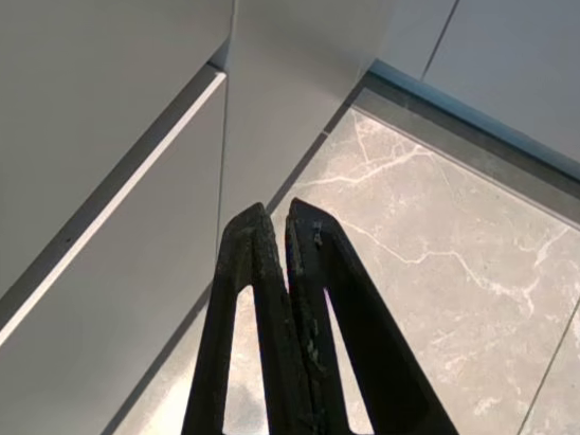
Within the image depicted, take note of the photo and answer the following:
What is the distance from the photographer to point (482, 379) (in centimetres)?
83.9

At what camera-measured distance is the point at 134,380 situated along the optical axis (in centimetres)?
67.3

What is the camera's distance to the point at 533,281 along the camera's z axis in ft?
2.98

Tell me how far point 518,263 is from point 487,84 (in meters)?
0.24

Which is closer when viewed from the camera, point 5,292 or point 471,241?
point 5,292

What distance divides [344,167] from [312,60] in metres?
0.35

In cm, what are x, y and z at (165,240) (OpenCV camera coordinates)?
(-9.6, 1.8, 51.7)

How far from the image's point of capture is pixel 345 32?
0.67 metres

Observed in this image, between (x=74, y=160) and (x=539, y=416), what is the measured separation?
0.69 m

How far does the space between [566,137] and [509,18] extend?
0.17 meters

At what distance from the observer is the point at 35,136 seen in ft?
0.94

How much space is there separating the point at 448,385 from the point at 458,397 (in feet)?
0.06

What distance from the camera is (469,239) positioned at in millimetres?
926

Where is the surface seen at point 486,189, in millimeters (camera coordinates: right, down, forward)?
(264, -35, 966)

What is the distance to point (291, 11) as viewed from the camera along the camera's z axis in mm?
490

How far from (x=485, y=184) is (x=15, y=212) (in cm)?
77.5

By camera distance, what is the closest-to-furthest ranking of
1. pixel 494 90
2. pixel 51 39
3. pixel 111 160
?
pixel 51 39
pixel 111 160
pixel 494 90

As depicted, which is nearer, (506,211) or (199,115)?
(199,115)

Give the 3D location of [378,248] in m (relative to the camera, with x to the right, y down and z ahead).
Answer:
(0.112, 0.042, 0.906)

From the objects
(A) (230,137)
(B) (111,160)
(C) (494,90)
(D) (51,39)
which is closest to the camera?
(D) (51,39)

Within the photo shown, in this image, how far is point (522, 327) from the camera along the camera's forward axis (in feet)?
2.88

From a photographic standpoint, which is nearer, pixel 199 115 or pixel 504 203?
pixel 199 115

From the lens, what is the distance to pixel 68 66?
0.923ft
